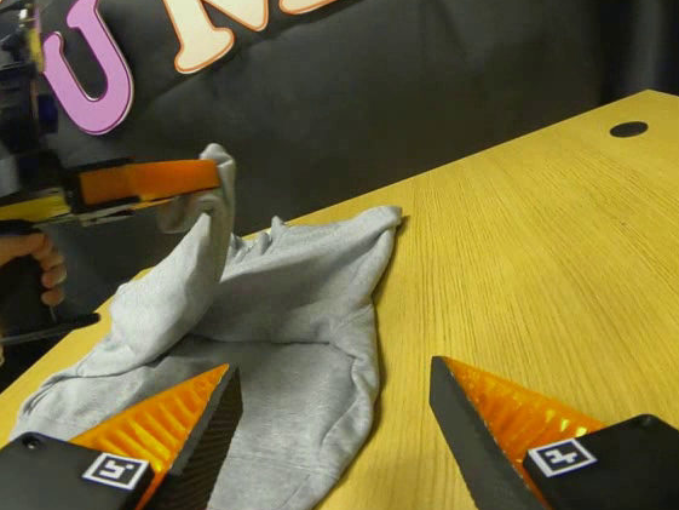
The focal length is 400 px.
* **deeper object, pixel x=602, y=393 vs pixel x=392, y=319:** pixel x=392, y=319
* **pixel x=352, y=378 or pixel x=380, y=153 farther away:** pixel x=380, y=153
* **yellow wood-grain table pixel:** x=645, y=261
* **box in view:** no
